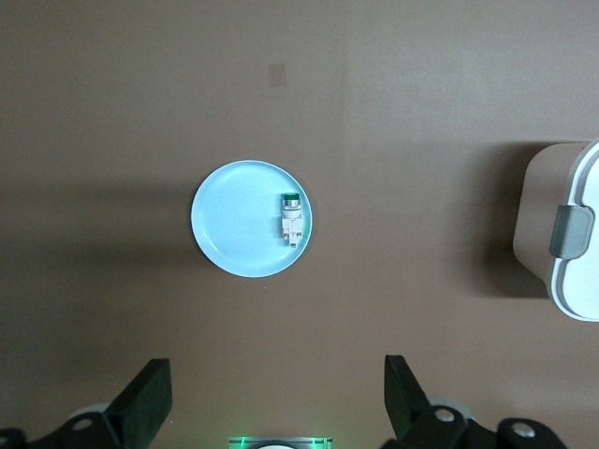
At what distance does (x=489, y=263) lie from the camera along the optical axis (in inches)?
23.57

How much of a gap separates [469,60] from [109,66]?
20.35 inches

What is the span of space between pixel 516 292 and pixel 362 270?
0.878 feet

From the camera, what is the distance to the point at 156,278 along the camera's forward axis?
0.599 metres

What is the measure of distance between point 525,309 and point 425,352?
186mm

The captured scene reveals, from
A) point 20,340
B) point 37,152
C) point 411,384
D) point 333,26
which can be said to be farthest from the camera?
point 20,340

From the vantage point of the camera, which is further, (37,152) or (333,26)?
(37,152)

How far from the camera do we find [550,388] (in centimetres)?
66.4

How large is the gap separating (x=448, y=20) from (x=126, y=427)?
0.588 meters

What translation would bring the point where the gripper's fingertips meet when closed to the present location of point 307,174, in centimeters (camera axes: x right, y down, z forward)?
(1.8, -14.5, 39.3)

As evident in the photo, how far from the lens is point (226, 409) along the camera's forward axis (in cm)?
66.9

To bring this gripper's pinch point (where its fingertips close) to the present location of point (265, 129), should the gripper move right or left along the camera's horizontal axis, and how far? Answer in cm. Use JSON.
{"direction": "left", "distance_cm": 4.5}

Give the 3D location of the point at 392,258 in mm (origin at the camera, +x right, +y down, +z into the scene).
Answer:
(148, 50, 594)

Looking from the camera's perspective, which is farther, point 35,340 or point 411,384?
point 35,340

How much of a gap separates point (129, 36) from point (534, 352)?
83.4 centimetres

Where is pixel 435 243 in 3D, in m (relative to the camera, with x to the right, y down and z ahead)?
(0.217, 0.025, 0.589)

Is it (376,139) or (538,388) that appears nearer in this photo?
(376,139)

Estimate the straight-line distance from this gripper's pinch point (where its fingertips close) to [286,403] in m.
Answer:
0.567

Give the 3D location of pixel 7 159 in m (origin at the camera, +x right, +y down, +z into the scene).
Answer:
(-0.447, -0.105, 0.546)

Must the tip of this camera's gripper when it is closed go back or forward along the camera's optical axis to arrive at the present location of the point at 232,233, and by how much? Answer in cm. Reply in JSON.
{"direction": "forward", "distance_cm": 41.1}

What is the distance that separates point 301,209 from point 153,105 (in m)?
0.266

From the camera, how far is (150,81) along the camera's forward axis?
0.520 metres

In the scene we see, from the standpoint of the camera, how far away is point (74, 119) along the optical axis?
1.744ft

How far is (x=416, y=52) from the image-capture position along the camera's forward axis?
514mm

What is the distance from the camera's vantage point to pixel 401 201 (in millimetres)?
570

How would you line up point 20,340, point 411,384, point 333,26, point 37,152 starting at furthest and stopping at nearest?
point 20,340 > point 37,152 > point 333,26 > point 411,384

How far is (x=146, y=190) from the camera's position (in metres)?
0.560
